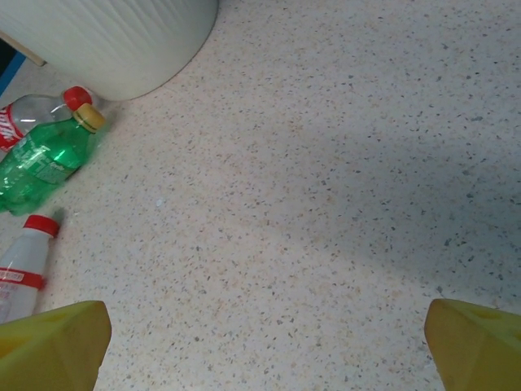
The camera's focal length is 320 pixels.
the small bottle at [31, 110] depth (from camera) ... 38.3 cm
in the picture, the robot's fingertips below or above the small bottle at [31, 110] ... below
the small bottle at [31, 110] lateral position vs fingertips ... left 28.3 cm
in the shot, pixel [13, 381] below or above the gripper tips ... below
